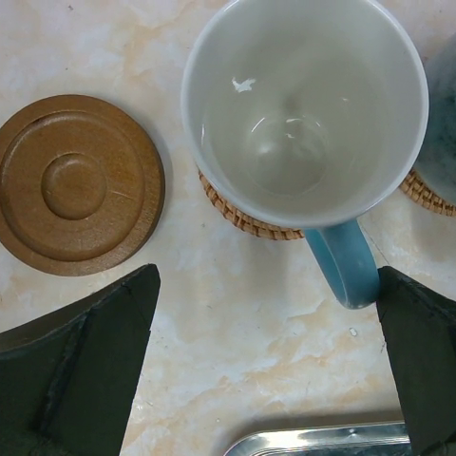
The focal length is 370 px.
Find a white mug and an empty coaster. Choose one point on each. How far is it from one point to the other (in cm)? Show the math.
White mug: at (306, 114), depth ≈ 20.7 cm
Empty coaster: at (72, 183), depth ≈ 22.6 cm
Gap in the image plane ≈ 14.6 cm
Depth gap = 22.6 − 20.7 = 1.9 cm
Total distance = √(gap in the image plane² + depth gap²) = √(14.6² + 1.9²) = 14.7 cm
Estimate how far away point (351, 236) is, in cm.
13.4
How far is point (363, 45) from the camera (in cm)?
12.8
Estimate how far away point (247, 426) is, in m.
0.233
